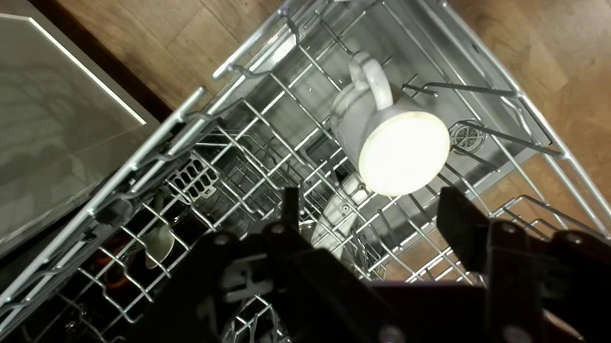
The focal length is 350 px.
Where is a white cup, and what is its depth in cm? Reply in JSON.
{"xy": [391, 136], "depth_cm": 27.9}
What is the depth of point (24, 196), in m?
0.427
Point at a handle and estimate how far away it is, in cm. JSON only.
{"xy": [368, 75], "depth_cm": 27.5}
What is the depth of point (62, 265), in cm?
25.8
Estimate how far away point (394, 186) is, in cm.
30.2
